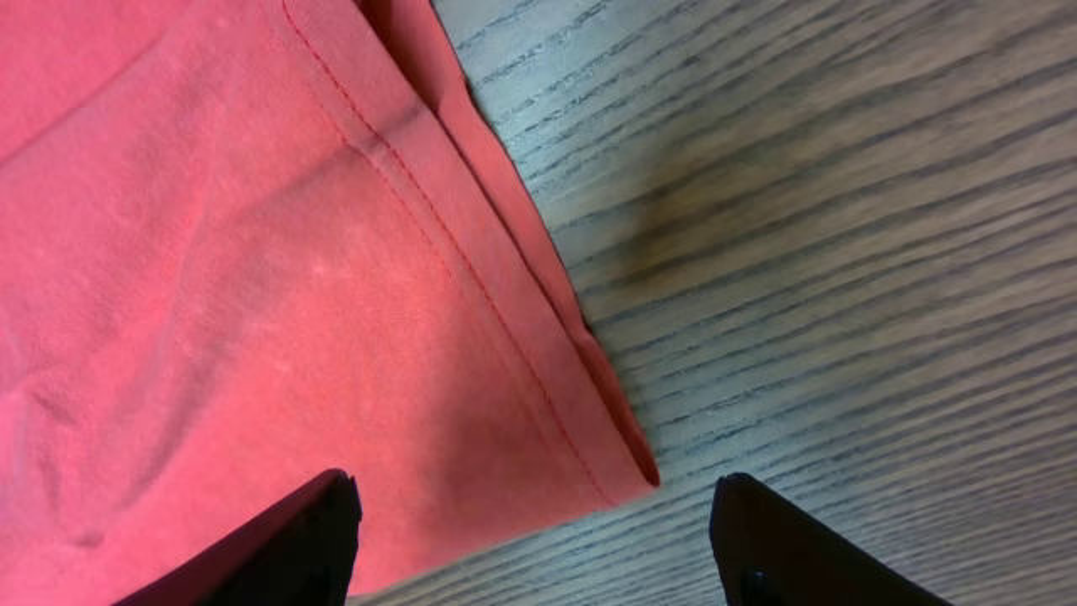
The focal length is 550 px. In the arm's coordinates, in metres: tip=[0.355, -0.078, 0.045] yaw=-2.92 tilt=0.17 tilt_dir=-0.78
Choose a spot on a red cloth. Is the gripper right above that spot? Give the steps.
Red cloth: at (290, 312)
Going straight down, the gripper lands at: (552, 378)
Gap right in the image: about -0.074 m
Gap up in the image: about 0.015 m
Image right, in the arm's axes = (cos(yaw), sin(yaw)) = (cos(-2.92), sin(-2.92)) = (-0.976, -0.220)
Image up, in the arm's axes = (-sin(yaw), cos(yaw)) = (0.220, -0.976)
Move = gap right * image right + gap up * image up = -0.074 * (-0.976, -0.220) + 0.015 * (0.220, -0.976) = (0.076, 0.002) m
Target = tip + move = (0.355, -0.078) + (0.076, 0.002) = (0.431, -0.076) m
Length of the move = sqrt(0.076^2 + 0.002^2) = 0.076 m
Lined up (within 0.02 m)? 0.076 >= 0.02, so no
